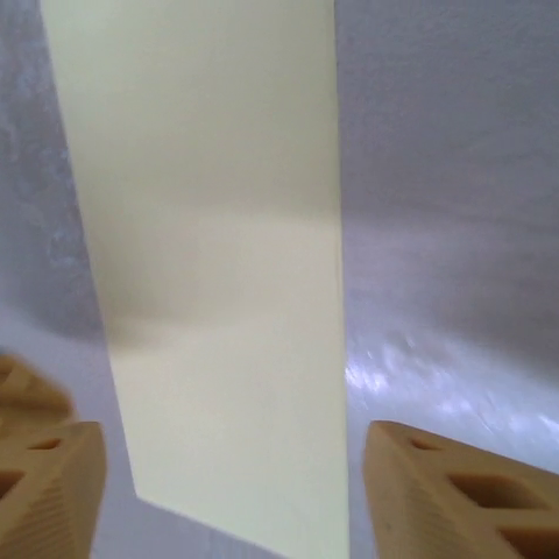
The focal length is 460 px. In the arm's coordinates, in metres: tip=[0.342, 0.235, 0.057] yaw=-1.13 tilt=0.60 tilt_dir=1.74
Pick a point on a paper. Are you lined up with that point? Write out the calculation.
Paper: pixel (212, 233)
Spot straight below the gripper: (327, 352)
Offset right in the image ≈ -0.039 m
Offset up in the image ≈ 0.030 m
Image right, in the arm's axes = (cos(yaw), sin(yaw)) = (cos(-1.13), sin(-1.13)) = (0.427, -0.904)
Image up, in the arm's axes = (-sin(yaw), cos(yaw)) = (0.904, 0.427)
Move = offset right · image right + offset up · image up = -0.039 · (0.427, -0.904) + 0.030 · (0.904, 0.427) = (0.010, 0.048) m
New position = tip + move = (0.342, 0.235) + (0.010, 0.048) = (0.352, 0.283) m
Length of the move = √(0.010² + 0.048²) = 0.049 m
Lined up (within 0.02 m)? 0.049 ≥ 0.02, so no
